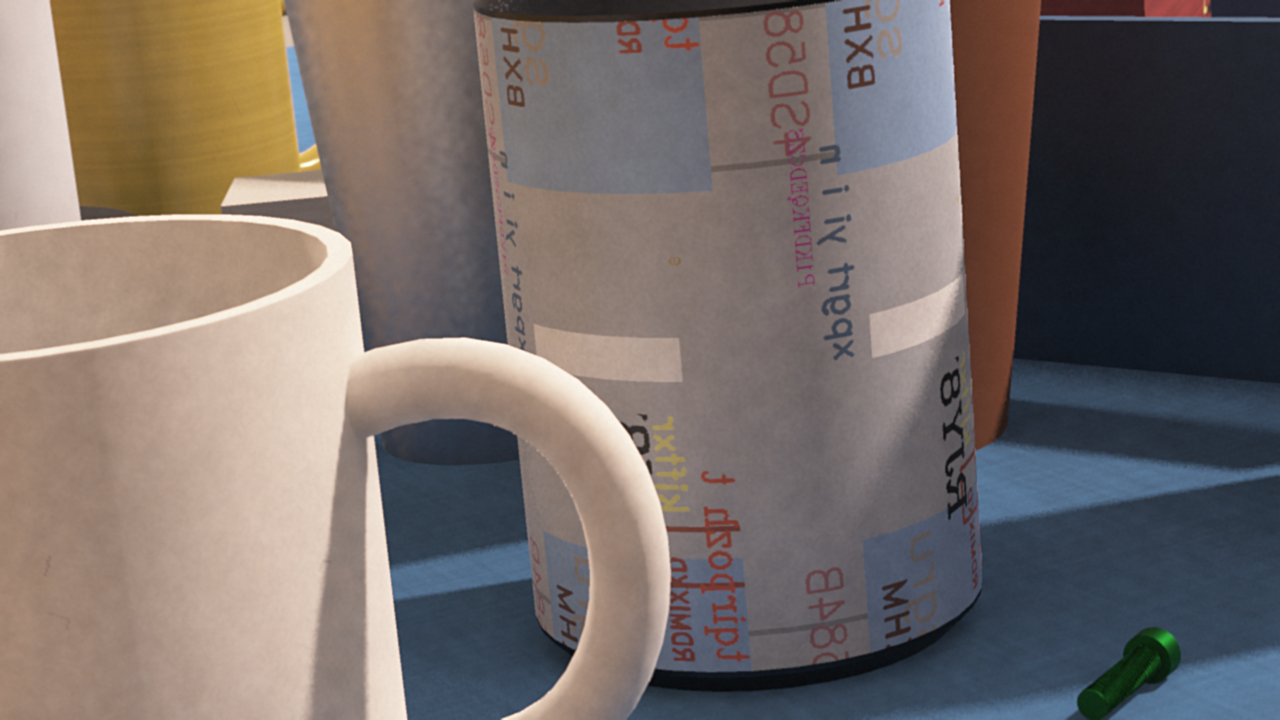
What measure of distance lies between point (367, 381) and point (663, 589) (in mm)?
45

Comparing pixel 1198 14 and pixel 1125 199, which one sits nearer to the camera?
pixel 1125 199

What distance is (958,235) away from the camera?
41.4cm

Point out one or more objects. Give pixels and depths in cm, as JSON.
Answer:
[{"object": "bolt", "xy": [1131, 672], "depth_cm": 38.9}]

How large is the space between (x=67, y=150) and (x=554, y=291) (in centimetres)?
26.3

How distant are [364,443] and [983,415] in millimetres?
216

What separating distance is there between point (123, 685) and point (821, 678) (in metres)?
0.138

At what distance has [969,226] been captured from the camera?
50.1 cm

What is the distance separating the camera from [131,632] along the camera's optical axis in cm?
30.2

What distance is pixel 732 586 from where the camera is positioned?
0.401 meters

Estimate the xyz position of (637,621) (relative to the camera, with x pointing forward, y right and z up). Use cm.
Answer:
(32.6, 0.0, -3.2)

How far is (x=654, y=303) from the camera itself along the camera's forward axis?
1.287 ft

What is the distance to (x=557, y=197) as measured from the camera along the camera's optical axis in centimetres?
39.6

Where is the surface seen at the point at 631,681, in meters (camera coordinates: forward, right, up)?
(0.329, -0.001, -0.040)

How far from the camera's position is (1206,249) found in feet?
1.802

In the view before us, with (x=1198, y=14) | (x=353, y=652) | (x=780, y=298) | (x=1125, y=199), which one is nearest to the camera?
(x=353, y=652)

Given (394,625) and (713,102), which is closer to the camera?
(394,625)

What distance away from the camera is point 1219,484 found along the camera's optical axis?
48.7cm
